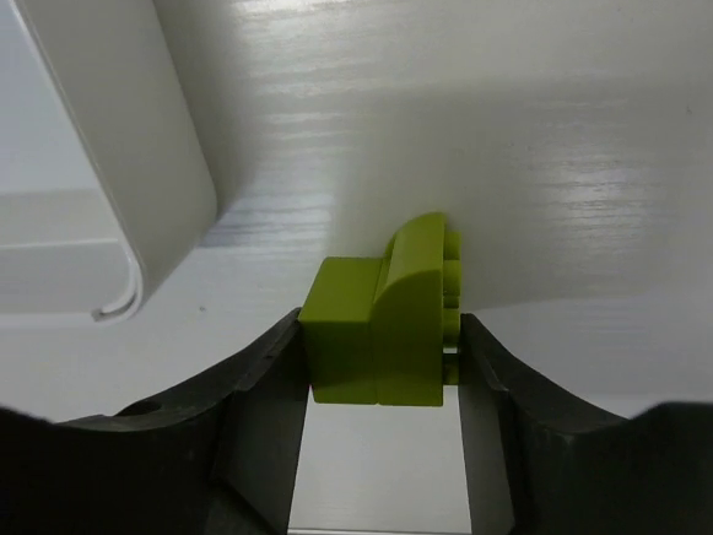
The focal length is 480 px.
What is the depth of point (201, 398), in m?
0.08
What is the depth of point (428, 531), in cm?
22.6
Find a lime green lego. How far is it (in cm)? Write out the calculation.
Position in the image: (381, 319)
Endpoints: (303, 306), (458, 310)
Apparent span = sqrt((458 - 303)^2 + (310 - 306)^2) = 155 px
True span ≈ 4.1 cm
Distance from the camera = focal length * true span / apparent span = 480 * 4.1 / 155 = 12.7 cm
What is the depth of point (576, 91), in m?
0.12
